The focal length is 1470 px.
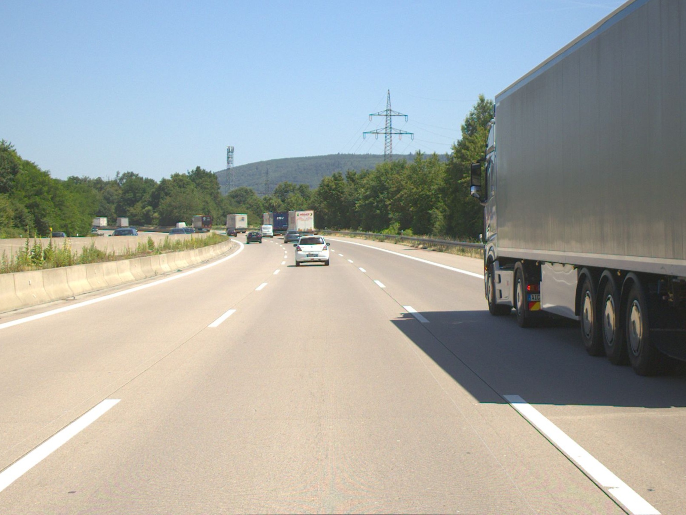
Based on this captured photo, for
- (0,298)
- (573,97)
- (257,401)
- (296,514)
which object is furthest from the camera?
(0,298)

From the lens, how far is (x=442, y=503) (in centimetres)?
818

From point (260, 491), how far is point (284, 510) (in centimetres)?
62

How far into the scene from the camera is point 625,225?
645 inches

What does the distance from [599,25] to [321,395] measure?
6.44 meters

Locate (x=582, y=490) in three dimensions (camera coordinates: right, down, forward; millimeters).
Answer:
(1401, 1350, 8587)

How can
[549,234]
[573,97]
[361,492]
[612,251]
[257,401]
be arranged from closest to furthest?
[361,492] < [257,401] < [612,251] < [573,97] < [549,234]

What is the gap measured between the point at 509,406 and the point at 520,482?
151 inches

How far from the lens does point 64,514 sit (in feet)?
25.9

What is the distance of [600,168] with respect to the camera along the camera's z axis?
17667mm

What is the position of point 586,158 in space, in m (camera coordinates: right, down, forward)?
(3.10, -1.25, 18.74)

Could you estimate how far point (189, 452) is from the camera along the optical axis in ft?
33.5

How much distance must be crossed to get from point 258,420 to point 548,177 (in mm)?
10892

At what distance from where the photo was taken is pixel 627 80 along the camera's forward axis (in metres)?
16.2

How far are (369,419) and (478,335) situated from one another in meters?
9.41

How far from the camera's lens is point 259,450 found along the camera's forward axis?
10184 millimetres

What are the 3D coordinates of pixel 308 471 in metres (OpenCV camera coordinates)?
(-0.22, 1.36, 9.37)

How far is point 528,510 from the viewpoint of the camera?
803cm

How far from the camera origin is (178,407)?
12795 mm

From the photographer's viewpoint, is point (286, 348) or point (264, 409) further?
point (286, 348)

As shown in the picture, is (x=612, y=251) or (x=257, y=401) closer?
(x=257, y=401)

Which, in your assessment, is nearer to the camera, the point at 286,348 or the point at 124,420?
the point at 124,420

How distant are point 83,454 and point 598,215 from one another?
9.46 m
